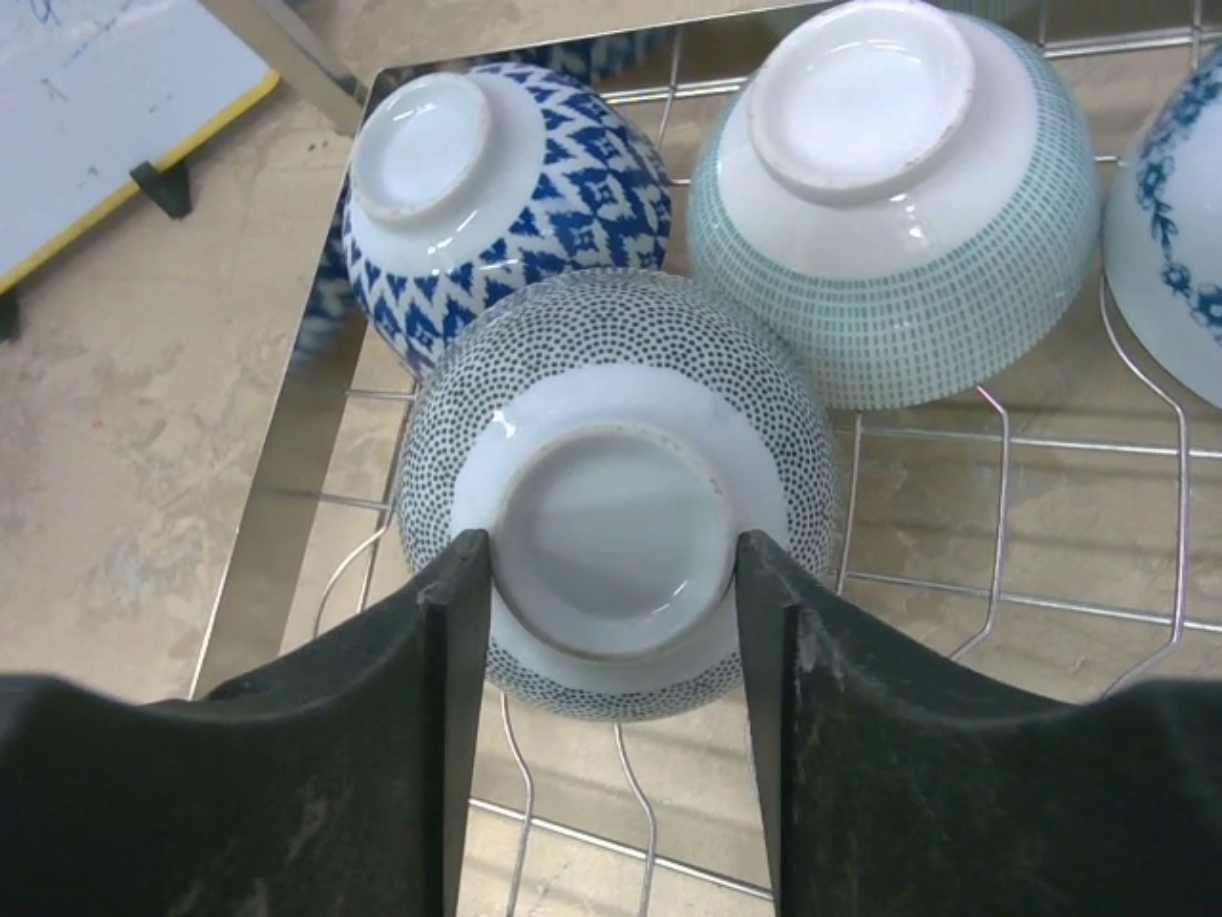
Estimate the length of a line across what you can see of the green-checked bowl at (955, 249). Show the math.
Actual span ~ 9.7 cm
Opposite edges: (764, 64), (1044, 335)
Span in the image = sqrt((1044 - 764)**2 + (335 - 64)**2) = 390 px
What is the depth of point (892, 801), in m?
0.062
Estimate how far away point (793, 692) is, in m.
0.093
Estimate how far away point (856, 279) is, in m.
0.174
